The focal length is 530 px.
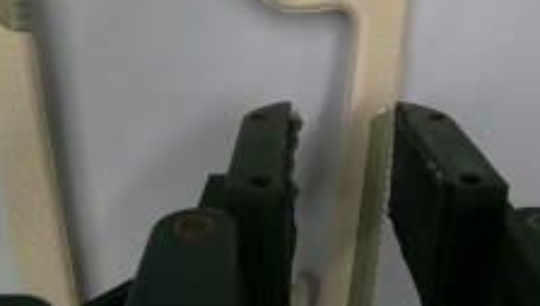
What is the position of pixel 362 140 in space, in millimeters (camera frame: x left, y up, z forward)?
(-21, 3, 115)

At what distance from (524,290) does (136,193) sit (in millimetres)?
85

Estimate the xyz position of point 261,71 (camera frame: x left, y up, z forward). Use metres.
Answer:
(0.002, 0.019, 0.119)

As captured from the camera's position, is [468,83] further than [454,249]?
Yes

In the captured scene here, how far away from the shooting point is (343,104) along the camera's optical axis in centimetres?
11.8

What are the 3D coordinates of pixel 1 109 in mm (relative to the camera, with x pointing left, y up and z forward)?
(58, 9, 117)

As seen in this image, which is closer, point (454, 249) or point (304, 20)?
point (454, 249)

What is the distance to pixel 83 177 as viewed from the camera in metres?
0.12

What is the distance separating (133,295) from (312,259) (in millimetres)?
70

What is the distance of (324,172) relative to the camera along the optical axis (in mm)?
121

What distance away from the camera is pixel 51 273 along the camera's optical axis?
120 millimetres

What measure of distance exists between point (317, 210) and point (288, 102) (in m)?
0.03

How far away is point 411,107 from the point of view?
101 mm

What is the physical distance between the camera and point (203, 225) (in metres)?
0.07

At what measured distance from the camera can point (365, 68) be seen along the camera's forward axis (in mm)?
113

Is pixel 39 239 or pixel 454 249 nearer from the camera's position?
pixel 454 249

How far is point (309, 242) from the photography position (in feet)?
0.40

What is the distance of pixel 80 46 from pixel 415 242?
3.24 inches

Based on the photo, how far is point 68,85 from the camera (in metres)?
0.12

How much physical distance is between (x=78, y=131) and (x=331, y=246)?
6.2 cm

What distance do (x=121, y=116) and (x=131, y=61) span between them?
12 millimetres
